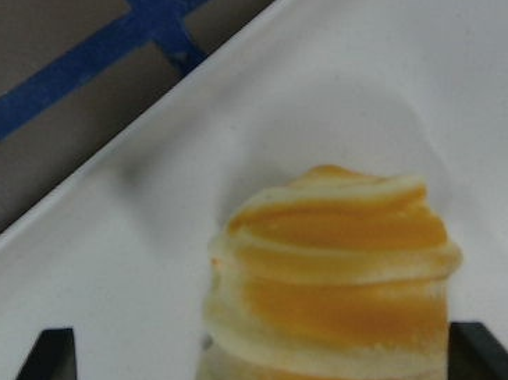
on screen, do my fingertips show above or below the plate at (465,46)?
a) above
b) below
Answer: b) below
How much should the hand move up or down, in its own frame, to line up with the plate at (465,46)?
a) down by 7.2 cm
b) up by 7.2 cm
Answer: b) up by 7.2 cm
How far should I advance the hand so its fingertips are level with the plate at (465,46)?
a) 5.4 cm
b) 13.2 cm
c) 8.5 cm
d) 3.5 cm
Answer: d) 3.5 cm
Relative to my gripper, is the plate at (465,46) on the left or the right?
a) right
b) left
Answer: a) right
